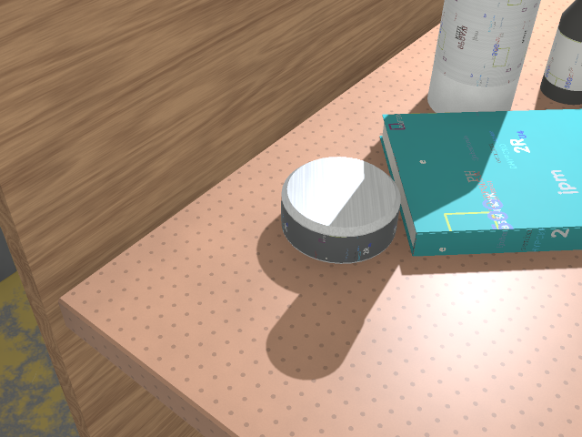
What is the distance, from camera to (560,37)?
608 millimetres

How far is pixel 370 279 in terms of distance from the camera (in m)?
0.47

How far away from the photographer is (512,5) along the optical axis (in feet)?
1.74

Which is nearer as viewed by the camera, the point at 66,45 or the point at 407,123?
the point at 66,45

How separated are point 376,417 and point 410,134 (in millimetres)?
250

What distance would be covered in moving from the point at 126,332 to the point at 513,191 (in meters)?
0.29

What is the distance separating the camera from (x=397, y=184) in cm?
53.7

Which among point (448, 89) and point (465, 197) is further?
point (448, 89)

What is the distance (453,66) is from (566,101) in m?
0.13

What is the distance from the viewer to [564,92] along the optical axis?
2.061 feet

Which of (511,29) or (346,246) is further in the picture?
(511,29)

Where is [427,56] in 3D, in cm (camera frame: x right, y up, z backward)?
(13.9, 16.4, -69.5)

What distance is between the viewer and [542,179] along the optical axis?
51.7 centimetres

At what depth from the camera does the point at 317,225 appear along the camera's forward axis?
1.513ft

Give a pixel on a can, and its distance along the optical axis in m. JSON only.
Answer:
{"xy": [339, 209], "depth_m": 0.471}

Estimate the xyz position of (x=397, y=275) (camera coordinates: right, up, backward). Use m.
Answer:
(0.074, -0.039, -0.475)

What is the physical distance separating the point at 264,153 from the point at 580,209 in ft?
0.82

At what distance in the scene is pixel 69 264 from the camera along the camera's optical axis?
44.9cm
